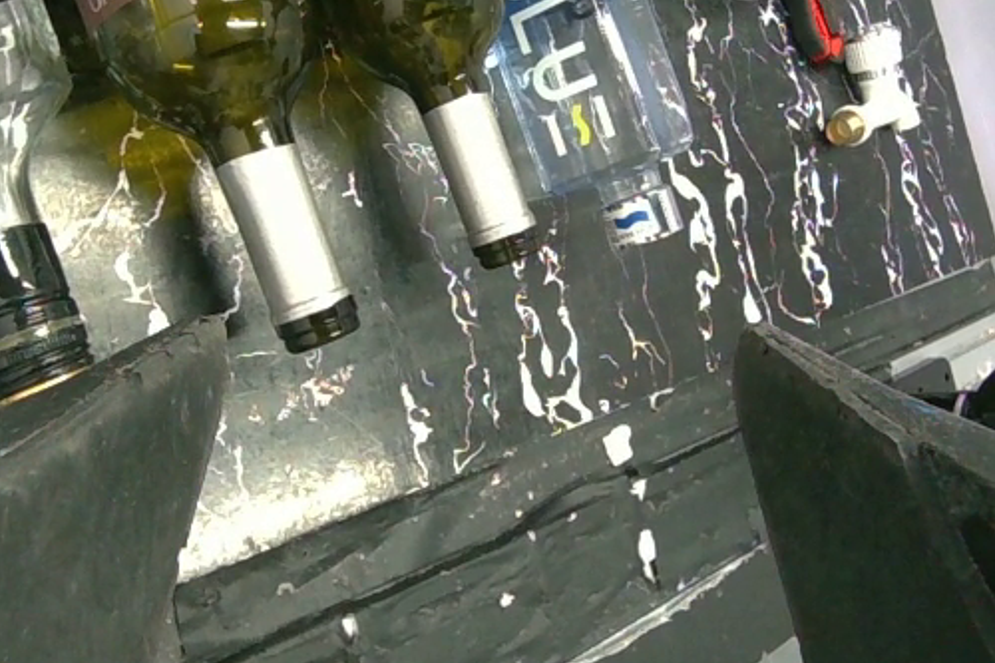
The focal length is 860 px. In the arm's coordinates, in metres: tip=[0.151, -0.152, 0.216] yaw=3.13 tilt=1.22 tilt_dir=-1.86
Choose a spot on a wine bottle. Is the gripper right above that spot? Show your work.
Wine bottle: pixel (203, 40)
Spot straight below the gripper: (147, 403)
Gap right in the image: about -0.013 m, after correcting for the viewing angle (in raw pixels, the point is right of the landing spot)
Gap up in the image: about 0.109 m
Image right, in the arm's axes = (cos(yaw), sin(yaw)) = (cos(3.13), sin(3.13)) = (-1.000, 0.012)
Image up, in the arm's axes = (-sin(yaw), cos(yaw)) = (-0.012, -1.000)
Move = gap right * image right + gap up * image up = -0.013 * (-1.000, 0.012) + 0.109 * (-0.012, -1.000) = (0.012, -0.109) m
New position = tip + move = (0.151, -0.152) + (0.012, -0.109) = (0.163, -0.261) m
Distance to move = sqrt(0.012^2 + (-0.109)^2) = 0.110 m
Lined up (within 0.02 m)? 0.110 >= 0.02, so no
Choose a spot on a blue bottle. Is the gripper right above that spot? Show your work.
Blue bottle: pixel (578, 60)
Spot straight below the gripper: (147, 403)
Gap right in the image: about 0.147 m
Gap up in the image: about 0.149 m
Image right, in the arm's axes = (cos(yaw), sin(yaw)) = (cos(3.13), sin(3.13)) = (-1.000, 0.012)
Image up, in the arm's axes = (-sin(yaw), cos(yaw)) = (-0.012, -1.000)
Move = gap right * image right + gap up * image up = 0.147 * (-1.000, 0.012) + 0.149 * (-0.012, -1.000) = (-0.149, -0.147) m
New position = tip + move = (0.151, -0.152) + (-0.149, -0.147) = (0.002, -0.299) m
Distance to move = sqrt((-0.149)^2 + (-0.147)^2) = 0.209 m
Lined up (within 0.02 m)? 0.209 >= 0.02, so no
